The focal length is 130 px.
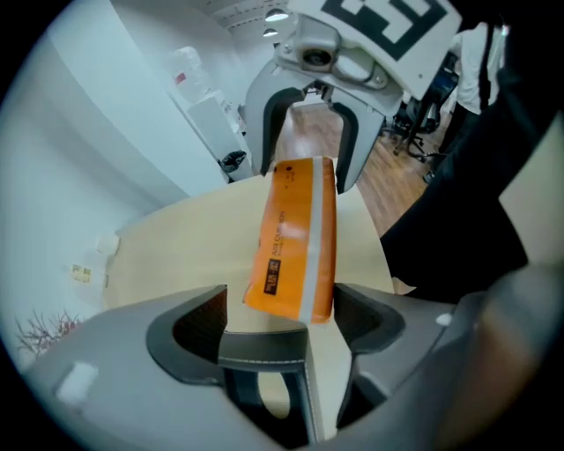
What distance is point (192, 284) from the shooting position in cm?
20.6

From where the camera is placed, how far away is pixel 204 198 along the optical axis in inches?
11.11

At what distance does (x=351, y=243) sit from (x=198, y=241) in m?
0.274

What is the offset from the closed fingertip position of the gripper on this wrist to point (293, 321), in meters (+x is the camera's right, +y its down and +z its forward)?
(0.007, 0.079, 0.043)

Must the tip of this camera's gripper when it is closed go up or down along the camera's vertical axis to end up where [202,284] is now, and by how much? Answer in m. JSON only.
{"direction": "down", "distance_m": 0.055}

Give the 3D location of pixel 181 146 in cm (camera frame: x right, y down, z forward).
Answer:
(-64.6, -49.4, 66.3)

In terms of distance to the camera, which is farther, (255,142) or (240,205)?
(240,205)

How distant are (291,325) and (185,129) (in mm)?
1164

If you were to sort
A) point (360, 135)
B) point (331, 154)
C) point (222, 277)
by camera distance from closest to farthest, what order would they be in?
point (360, 135) < point (222, 277) < point (331, 154)

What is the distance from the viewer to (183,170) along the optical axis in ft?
2.288

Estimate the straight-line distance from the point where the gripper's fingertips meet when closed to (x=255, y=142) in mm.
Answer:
141

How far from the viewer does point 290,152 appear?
4.660 ft

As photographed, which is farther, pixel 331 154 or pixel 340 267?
pixel 331 154

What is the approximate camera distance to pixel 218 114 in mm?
845

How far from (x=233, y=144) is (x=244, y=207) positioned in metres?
1.196

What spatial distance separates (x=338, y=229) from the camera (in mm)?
192

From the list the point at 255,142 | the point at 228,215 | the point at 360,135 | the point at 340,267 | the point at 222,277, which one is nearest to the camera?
the point at 360,135

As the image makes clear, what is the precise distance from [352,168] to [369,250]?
4.68 inches

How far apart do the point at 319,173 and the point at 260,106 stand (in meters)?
0.085

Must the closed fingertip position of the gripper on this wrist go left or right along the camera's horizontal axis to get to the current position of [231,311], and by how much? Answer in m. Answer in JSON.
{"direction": "left", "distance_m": 0.085}

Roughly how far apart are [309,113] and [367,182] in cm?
167.4

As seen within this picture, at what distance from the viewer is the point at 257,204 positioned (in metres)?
0.240

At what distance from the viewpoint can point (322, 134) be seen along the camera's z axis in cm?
147.6

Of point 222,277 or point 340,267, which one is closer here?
point 340,267

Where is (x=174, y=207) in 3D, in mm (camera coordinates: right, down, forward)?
(-289, -43, 303)

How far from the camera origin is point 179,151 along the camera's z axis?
2.141 feet

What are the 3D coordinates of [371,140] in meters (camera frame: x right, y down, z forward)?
(0.080, -0.074, 0.094)
